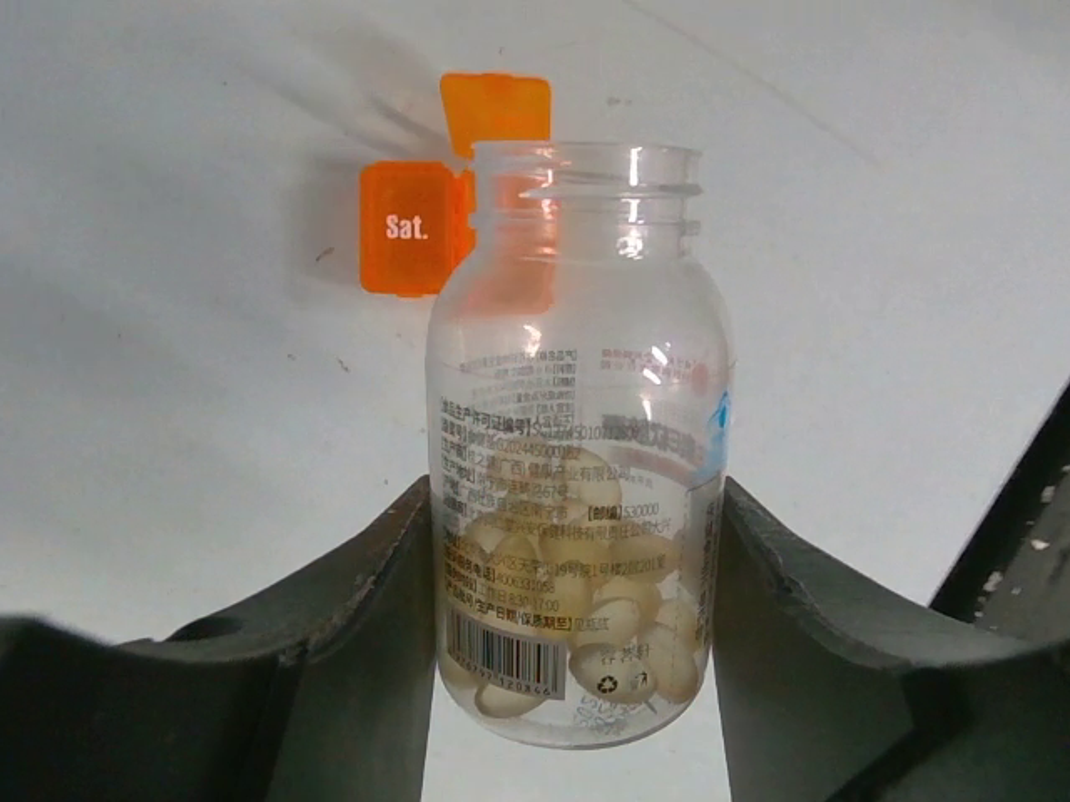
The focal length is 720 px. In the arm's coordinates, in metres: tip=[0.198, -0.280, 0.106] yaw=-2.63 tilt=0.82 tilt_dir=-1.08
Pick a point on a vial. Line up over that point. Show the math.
Vial: at (580, 360)
Where the gripper would land: (585, 493)
Offset right in the image ~ 0.000 m
Offset up in the image ~ 0.028 m
Image right, in the arm's axes = (cos(yaw), sin(yaw)) = (cos(-2.63), sin(-2.63)) = (-0.872, -0.490)
Image up, in the arm's axes = (-sin(yaw), cos(yaw)) = (0.490, -0.872)
Move = offset right * image right + offset up * image up = 0.000 * (-0.872, -0.490) + 0.028 * (0.490, -0.872) = (0.014, -0.024) m
Target = tip + move = (0.198, -0.280) + (0.014, -0.024) = (0.212, -0.304) m
Length of the move = sqrt(0.014**2 + (-0.024)**2) = 0.028 m
Already lined up (within 0.02 m)? 0.028 >= 0.02, so no
